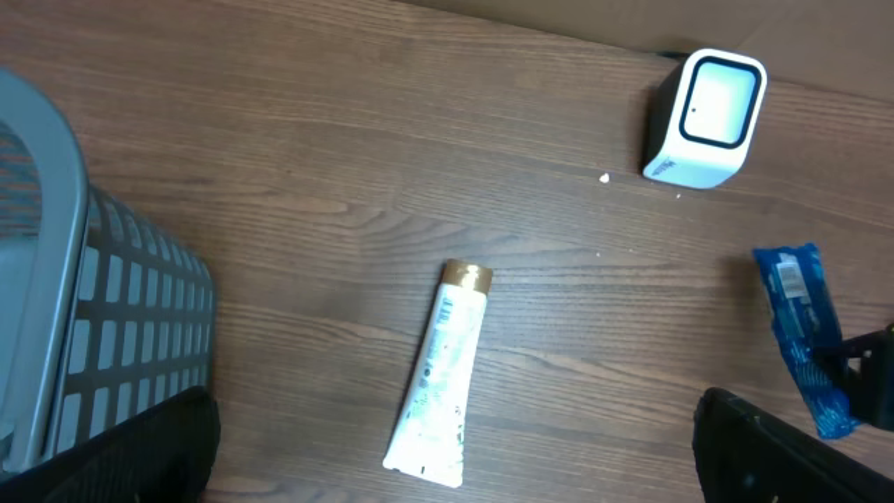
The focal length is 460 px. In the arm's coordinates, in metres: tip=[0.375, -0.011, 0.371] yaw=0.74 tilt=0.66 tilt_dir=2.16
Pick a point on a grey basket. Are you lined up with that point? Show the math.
Grey basket: pixel (106, 287)
Going straight down, the gripper lands at: (405, 355)
Error right in the image ~ -0.165 m
Error up in the image ~ 0.042 m
Image right, in the arm's axes = (cos(yaw), sin(yaw)) = (cos(0.74), sin(0.74)) = (0.738, 0.674)
Image up, in the arm's axes = (-sin(yaw), cos(yaw)) = (-0.674, 0.738)
Move = error right * image right + error up * image up = -0.165 * (0.738, 0.674) + 0.042 * (-0.674, 0.738) = (-0.150, -0.080) m
New position = tip + move = (0.375, -0.011) + (-0.150, -0.080) = (0.225, -0.091) m
Length of the move = sqrt((-0.150)**2 + (-0.080)**2) = 0.170 m
Lined up (within 0.02 m)? 0.170 >= 0.02, so no
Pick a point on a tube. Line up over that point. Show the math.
Tube: pixel (423, 454)
Going straight down, the gripper lands at: (405, 355)
Error right in the image ~ 0.020 m
Error up in the image ~ -0.093 m
Image right, in the arm's axes = (cos(yaw), sin(yaw)) = (cos(0.74), sin(0.74)) = (0.738, 0.674)
Image up, in the arm's axes = (-sin(yaw), cos(yaw)) = (-0.674, 0.738)
Move = error right * image right + error up * image up = 0.020 * (0.738, 0.674) + (-0.093) * (-0.674, 0.738) = (0.077, -0.055) m
New position = tip + move = (0.375, -0.011) + (0.077, -0.055) = (0.452, -0.066) m
Length of the move = sqrt(0.077**2 + (-0.055)**2) = 0.095 m
Lined up already (within 0.02 m)? 0.095 >= 0.02, so no
